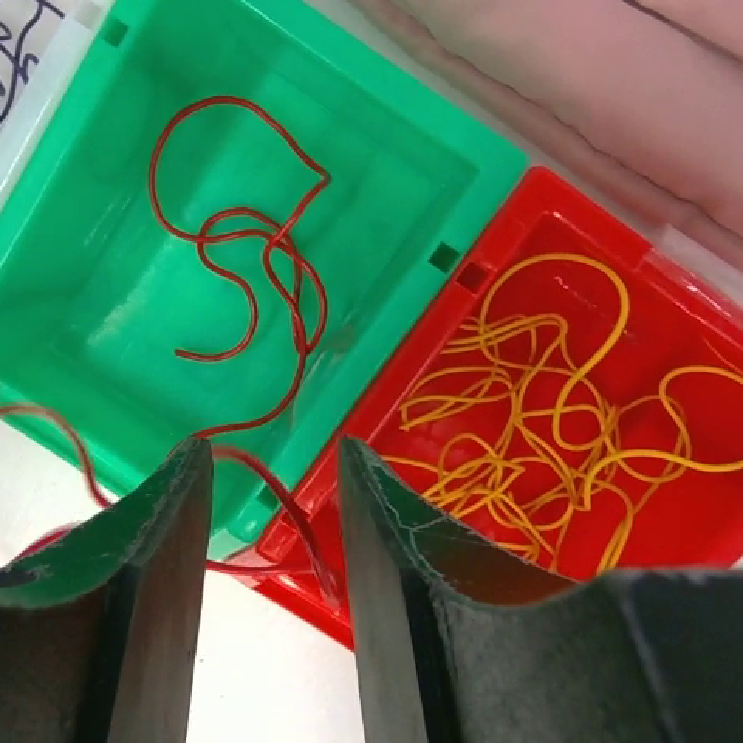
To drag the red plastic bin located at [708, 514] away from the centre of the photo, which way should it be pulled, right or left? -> right
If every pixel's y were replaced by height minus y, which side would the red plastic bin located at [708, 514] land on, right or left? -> right
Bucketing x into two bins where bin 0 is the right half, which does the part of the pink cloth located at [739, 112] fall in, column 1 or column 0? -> column 0
